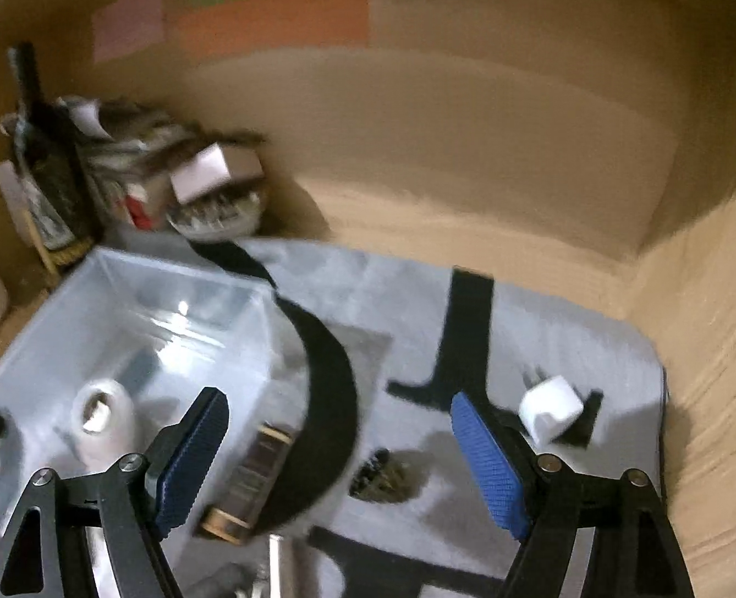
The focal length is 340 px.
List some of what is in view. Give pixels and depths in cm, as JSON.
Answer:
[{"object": "dark gold-capped tube", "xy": [248, 488], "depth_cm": 16.2}, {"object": "silver stick", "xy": [284, 592], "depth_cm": 12.4}, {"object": "white plug adapter", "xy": [551, 408], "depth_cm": 18.5}]

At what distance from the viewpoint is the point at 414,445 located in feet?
0.66

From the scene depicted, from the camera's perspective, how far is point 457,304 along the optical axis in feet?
0.95

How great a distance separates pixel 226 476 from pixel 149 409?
79 millimetres

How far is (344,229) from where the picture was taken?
383mm

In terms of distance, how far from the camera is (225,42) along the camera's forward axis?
25.8cm

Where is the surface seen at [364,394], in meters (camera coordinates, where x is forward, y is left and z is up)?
(0.227, 0.002, -0.065)

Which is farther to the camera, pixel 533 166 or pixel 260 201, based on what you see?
pixel 260 201

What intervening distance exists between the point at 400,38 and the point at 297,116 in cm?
13.3

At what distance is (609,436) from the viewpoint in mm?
200

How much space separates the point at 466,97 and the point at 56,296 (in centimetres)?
37.3

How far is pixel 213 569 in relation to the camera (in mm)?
128

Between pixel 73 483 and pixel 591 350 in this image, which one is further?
pixel 591 350

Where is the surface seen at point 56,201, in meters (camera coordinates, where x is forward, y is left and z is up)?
(0.210, 0.291, 0.098)

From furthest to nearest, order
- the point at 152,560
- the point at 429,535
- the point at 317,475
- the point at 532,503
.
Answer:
the point at 317,475
the point at 429,535
the point at 532,503
the point at 152,560

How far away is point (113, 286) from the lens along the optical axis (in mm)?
224

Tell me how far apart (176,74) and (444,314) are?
39.6 centimetres

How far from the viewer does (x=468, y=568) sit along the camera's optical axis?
14.2cm
